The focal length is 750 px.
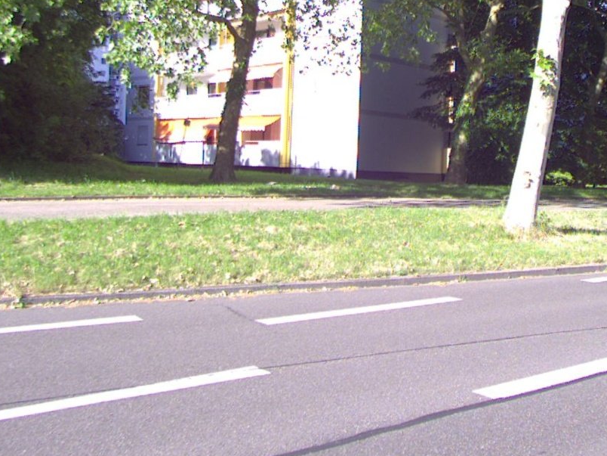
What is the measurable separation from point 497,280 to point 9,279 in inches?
253

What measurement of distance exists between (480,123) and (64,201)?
66.0 feet

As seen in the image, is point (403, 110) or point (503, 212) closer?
point (503, 212)

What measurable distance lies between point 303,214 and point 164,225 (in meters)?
2.98

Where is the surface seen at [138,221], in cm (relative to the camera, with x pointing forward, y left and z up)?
(1211, 260, 12)

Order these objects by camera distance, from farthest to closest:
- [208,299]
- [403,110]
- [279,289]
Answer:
[403,110]
[279,289]
[208,299]

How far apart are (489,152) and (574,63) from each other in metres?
6.38

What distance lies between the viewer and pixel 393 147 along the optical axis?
127 feet

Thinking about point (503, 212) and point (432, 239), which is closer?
point (432, 239)

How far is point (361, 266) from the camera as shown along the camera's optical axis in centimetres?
1077

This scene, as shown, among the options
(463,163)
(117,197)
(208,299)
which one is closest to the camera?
(208,299)

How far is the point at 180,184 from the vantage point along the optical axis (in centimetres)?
1917

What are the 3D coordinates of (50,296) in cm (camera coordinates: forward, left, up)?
(856, 279, -72)

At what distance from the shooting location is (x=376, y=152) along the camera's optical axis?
37839mm

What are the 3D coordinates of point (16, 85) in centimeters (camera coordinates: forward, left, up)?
(1975, 744, 356)

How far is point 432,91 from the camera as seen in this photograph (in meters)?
34.8

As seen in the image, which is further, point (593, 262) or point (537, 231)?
point (537, 231)

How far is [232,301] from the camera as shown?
8.82 meters

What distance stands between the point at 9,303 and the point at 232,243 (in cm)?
377

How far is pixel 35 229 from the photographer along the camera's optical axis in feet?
36.2

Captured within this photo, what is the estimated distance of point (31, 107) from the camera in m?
20.3

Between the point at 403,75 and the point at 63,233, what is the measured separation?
99.0 ft

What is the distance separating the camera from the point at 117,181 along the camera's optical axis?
741 inches
